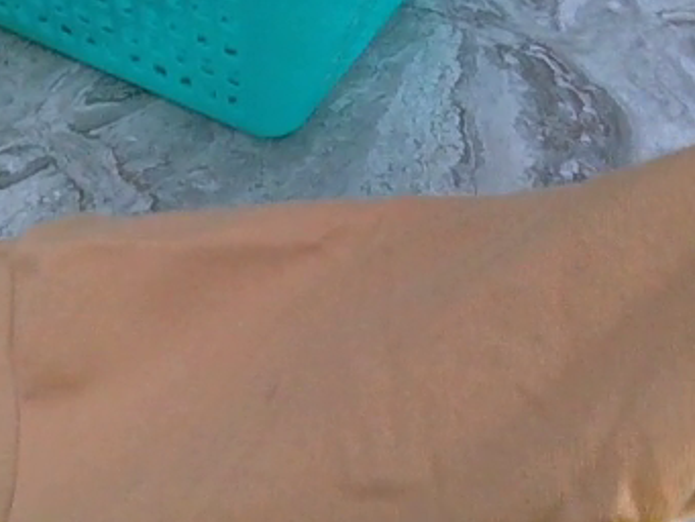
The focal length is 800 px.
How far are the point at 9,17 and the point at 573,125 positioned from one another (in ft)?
0.772

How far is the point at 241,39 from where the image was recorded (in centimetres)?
25.9

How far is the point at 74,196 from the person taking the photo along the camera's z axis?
0.273 meters

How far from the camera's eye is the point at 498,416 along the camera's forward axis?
103 millimetres

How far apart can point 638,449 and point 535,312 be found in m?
0.021

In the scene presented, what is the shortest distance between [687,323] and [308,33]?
184mm

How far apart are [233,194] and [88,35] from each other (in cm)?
8.3

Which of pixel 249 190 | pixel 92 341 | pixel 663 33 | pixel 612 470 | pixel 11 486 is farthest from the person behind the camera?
pixel 663 33

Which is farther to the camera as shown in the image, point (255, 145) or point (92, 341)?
point (255, 145)

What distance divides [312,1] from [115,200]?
0.098 metres

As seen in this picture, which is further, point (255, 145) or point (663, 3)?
point (663, 3)

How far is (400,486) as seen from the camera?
4.26 inches

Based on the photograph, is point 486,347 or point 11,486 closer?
point 486,347

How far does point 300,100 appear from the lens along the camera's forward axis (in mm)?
290

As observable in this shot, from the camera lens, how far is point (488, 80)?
0.357m

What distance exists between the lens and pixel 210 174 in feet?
0.957

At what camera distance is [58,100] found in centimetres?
30.4

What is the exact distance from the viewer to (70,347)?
0.218 meters

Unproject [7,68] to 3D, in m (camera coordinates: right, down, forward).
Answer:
(-0.136, -0.077, 0.310)

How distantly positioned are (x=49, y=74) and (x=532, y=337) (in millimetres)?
266

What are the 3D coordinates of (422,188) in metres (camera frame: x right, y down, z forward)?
(0.028, -0.027, 0.305)

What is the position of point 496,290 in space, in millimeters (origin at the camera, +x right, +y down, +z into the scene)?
(20, 4, 108)

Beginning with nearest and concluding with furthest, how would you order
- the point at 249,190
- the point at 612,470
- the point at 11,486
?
the point at 612,470, the point at 11,486, the point at 249,190
